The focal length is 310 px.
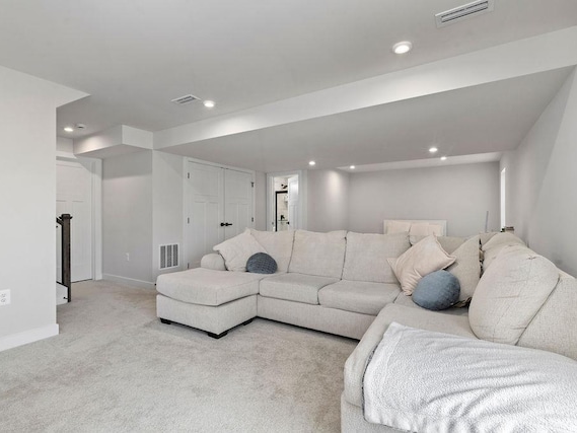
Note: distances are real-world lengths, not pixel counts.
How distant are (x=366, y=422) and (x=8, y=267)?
2973 millimetres

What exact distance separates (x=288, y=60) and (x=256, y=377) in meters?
2.37

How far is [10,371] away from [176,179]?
3.21 meters

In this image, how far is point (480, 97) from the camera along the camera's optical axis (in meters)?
2.62

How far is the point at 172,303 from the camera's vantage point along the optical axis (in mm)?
2948

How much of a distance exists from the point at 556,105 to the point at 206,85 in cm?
292

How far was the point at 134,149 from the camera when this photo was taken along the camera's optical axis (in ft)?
14.8

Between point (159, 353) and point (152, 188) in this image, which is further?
point (152, 188)

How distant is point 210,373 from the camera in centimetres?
209

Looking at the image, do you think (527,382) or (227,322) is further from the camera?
(227,322)

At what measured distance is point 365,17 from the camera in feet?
6.52

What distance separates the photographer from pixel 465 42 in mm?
2277

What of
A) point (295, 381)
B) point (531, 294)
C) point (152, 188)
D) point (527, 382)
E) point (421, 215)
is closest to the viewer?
point (527, 382)

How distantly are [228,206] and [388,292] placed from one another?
385cm

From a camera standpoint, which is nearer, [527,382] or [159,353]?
[527,382]

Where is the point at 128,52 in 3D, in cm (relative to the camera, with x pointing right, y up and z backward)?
(-123, 126, -233)

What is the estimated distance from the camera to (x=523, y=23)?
208 centimetres

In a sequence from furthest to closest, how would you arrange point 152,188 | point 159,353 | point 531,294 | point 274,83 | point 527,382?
point 152,188 → point 274,83 → point 159,353 → point 531,294 → point 527,382

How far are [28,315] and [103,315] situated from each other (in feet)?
2.43

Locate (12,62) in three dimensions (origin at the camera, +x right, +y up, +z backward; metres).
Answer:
(-2.26, 1.26, -2.44)

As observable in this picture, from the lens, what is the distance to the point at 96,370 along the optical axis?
6.94ft

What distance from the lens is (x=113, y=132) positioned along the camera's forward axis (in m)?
4.24

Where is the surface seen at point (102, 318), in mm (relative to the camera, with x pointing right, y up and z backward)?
(-1958, -1079, -3181)
